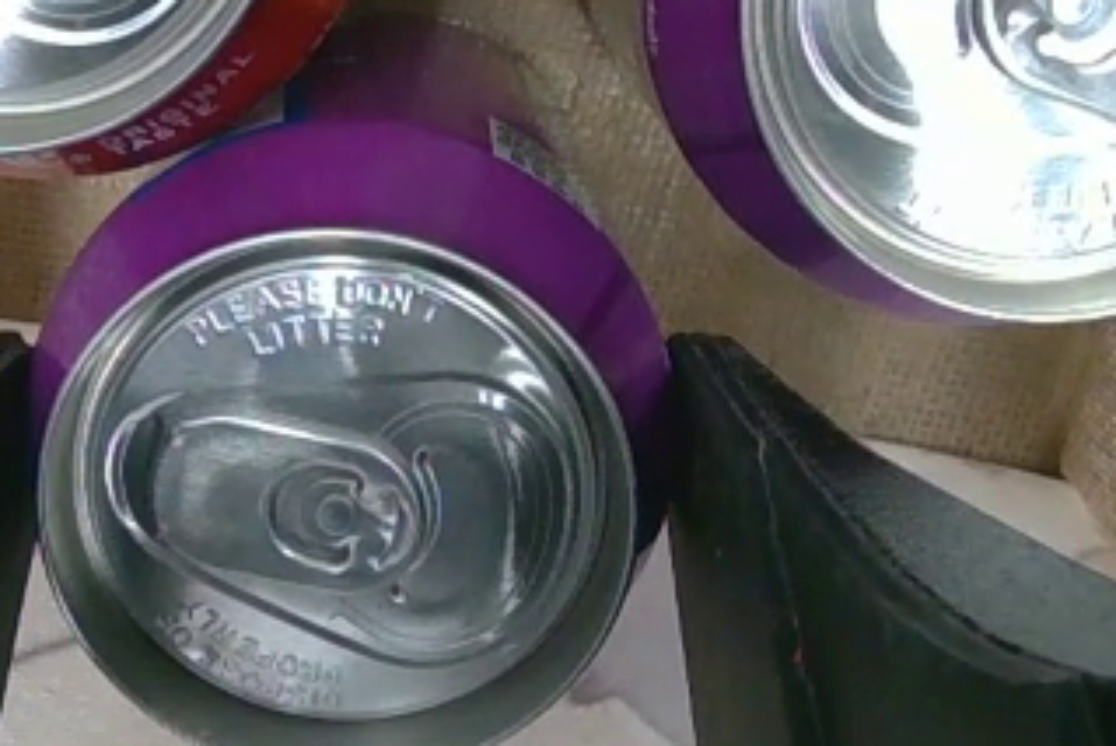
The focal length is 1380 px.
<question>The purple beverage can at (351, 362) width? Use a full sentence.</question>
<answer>For the purple beverage can at (351, 362), the width is 0.059 m.</answer>
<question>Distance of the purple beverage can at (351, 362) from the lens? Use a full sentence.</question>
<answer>The purple beverage can at (351, 362) sits 0.117 m from the camera.</answer>
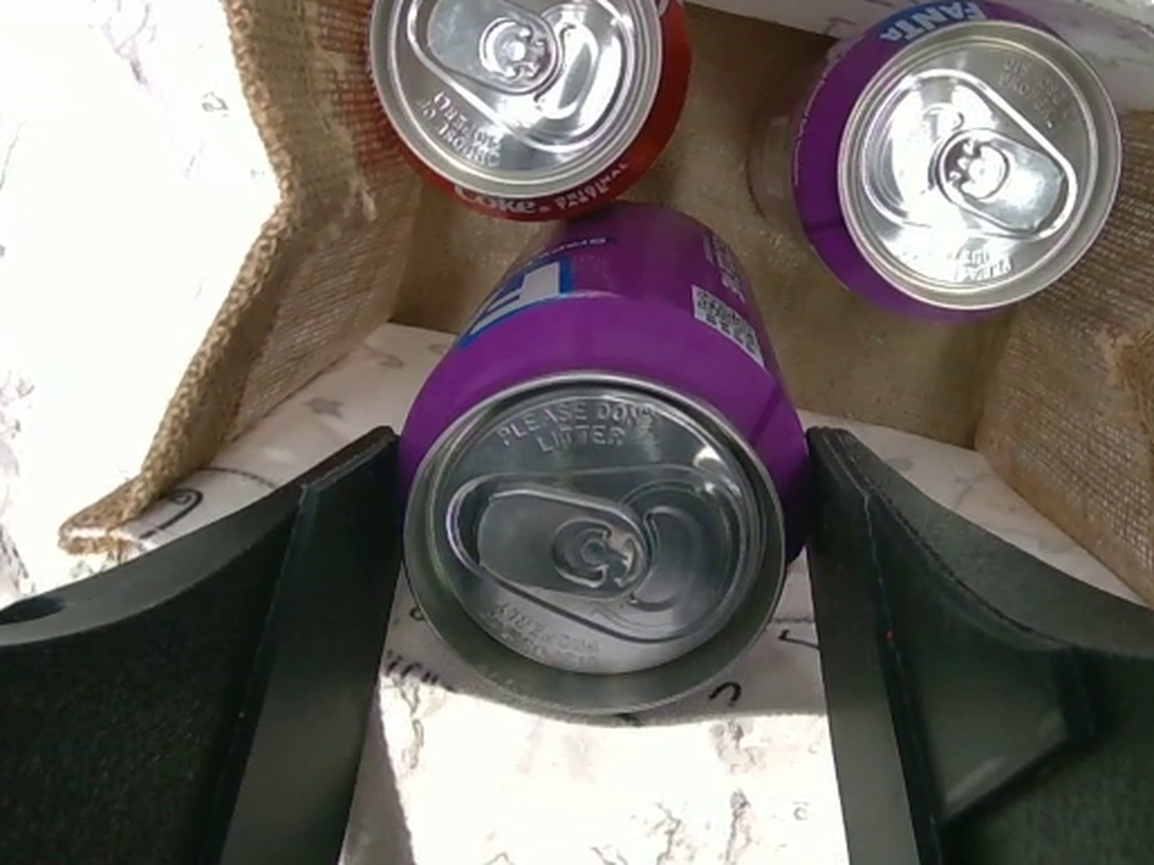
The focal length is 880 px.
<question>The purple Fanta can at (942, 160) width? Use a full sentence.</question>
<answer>For the purple Fanta can at (942, 160), the width is 0.062 m.</answer>
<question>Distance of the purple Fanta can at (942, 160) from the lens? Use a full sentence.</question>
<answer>The purple Fanta can at (942, 160) sits 0.166 m from the camera.</answer>
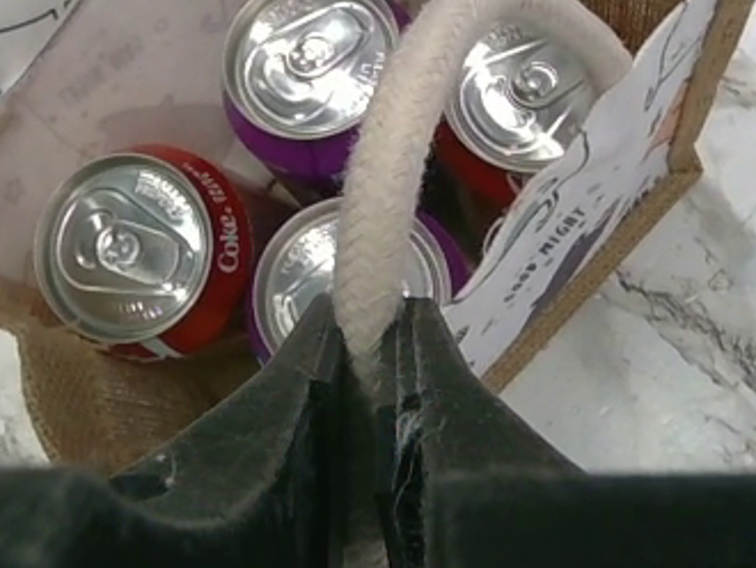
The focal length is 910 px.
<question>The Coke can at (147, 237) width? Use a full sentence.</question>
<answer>For the Coke can at (147, 237), the width is 0.064 m.</answer>
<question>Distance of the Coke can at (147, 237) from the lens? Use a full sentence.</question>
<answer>The Coke can at (147, 237) sits 0.257 m from the camera.</answer>
